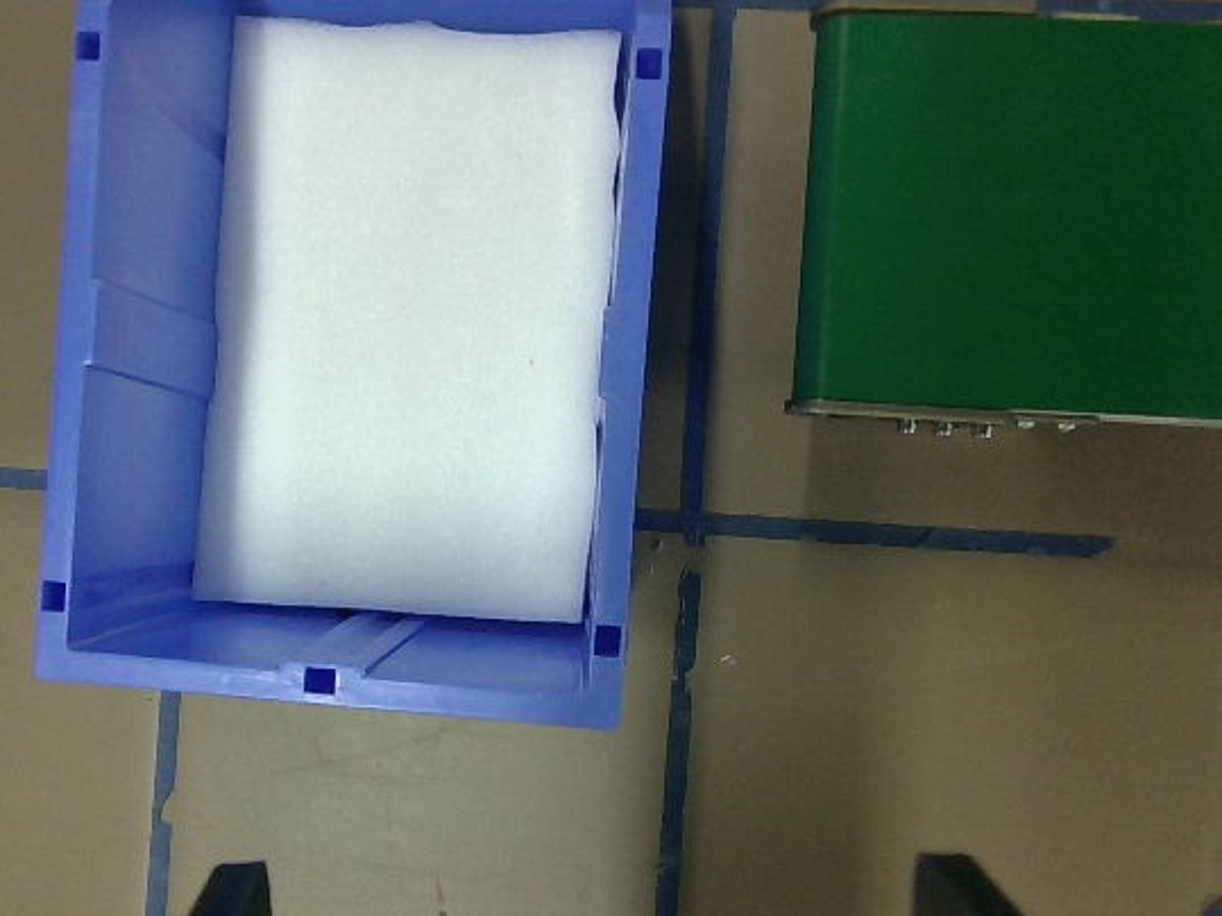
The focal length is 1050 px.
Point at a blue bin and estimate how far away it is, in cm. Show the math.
Position in the image: (121, 620)
Edges: (61, 305), (645, 345)
Size in pixels = √((645 - 61)² + (345 - 305)²) = 585 px
Actual size ≈ 20.0 cm
Depth = focal length · actual size / size in pixels = 1050 · 20.0 / 585 = 35.9 cm
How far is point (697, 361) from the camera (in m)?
0.479
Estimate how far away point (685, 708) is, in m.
0.481
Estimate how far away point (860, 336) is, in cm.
40.3
